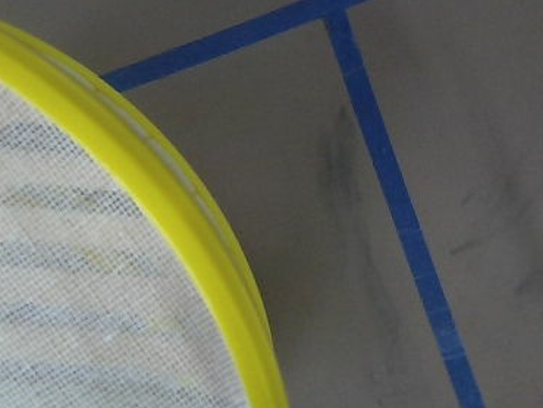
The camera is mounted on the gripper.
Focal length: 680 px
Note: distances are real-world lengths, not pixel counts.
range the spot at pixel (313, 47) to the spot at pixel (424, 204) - 0.08 m
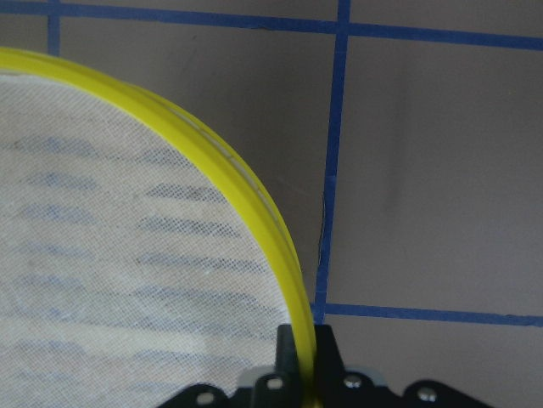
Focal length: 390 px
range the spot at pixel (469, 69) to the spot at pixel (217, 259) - 0.28 m
